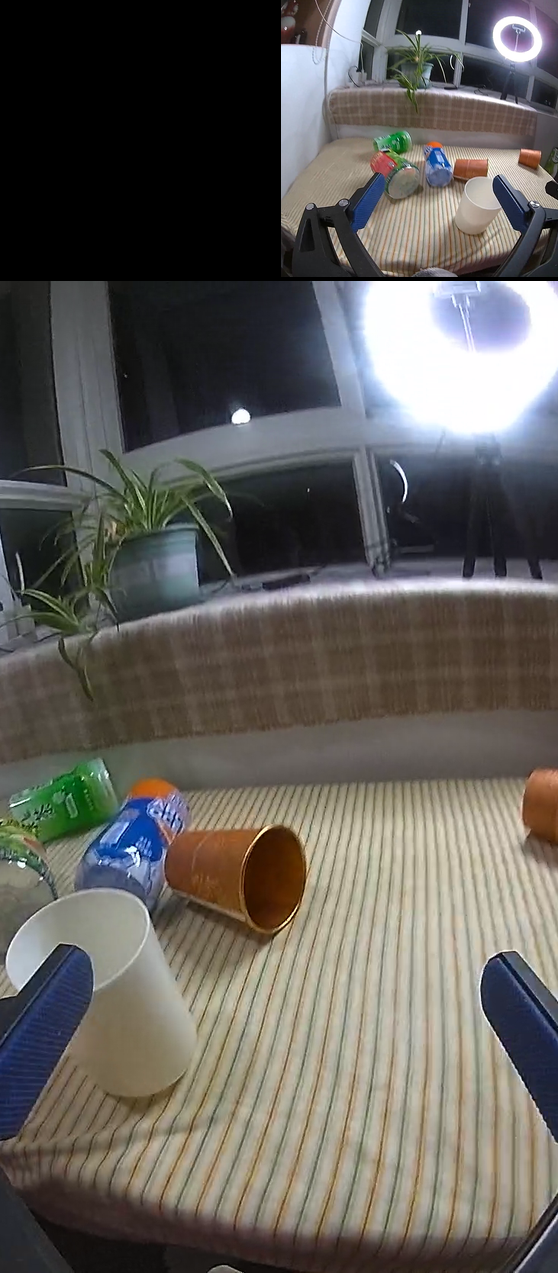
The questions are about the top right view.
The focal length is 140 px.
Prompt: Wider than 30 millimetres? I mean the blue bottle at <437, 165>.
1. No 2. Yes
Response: 2.

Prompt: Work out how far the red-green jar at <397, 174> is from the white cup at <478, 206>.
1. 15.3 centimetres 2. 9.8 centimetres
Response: 1.

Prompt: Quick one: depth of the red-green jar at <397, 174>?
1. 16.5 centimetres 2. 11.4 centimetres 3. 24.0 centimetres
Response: 3.

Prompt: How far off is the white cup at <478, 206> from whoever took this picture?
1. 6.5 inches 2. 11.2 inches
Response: 1.

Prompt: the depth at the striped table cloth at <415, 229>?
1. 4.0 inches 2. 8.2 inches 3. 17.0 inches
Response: 2.

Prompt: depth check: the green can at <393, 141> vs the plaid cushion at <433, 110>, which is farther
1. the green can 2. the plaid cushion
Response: 2.

